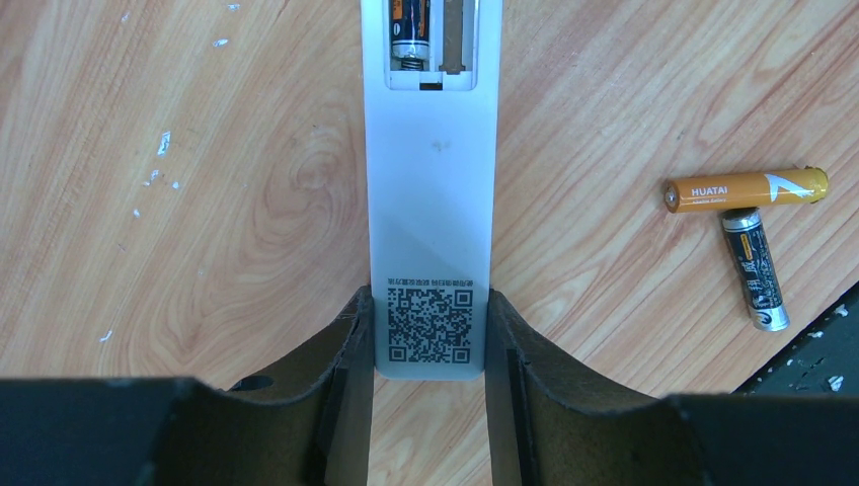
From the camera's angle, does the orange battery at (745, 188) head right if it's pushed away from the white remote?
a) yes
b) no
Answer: a) yes
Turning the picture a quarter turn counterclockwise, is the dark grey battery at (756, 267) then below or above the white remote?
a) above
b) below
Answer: a) above
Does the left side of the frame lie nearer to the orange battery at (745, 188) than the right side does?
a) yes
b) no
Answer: b) no
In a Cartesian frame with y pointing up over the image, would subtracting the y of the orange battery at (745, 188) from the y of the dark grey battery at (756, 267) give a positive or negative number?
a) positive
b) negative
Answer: b) negative
